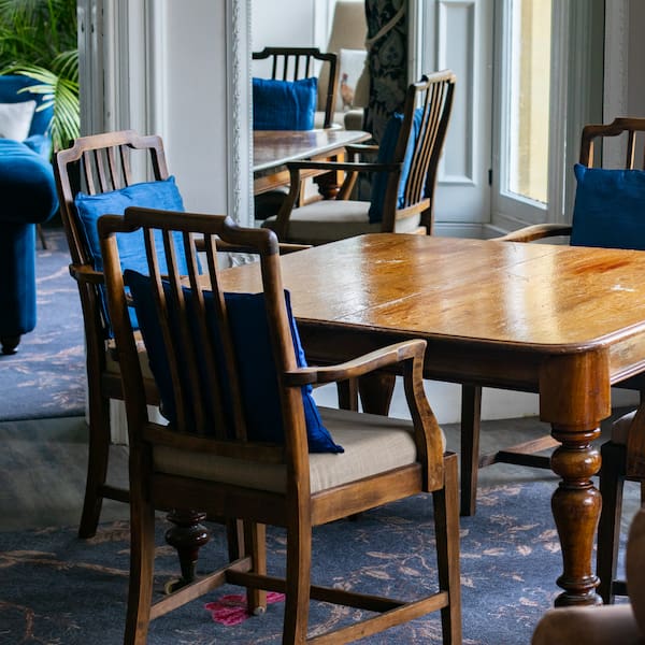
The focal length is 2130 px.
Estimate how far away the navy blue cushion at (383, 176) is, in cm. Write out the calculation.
Endpoints: (402, 113), (378, 223)
Physical size ~ 37.8 cm
Size in pixels = sqrt((402 - 378)**2 + (223 - 113)**2) = 113 px
Depth = focal length * physical size / size in pixels = 2130 * 37.8 / 113 = 712.5 cm
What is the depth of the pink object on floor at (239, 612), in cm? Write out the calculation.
Endpoints: (216, 622), (279, 593)
Physical size ~ 16.1 cm
Size in pixels = sqrt((279 - 216)**2 + (622 - 593)**2) = 69 px
Depth = focal length * physical size / size in pixels = 2130 * 16.1 / 69 = 497.0 cm
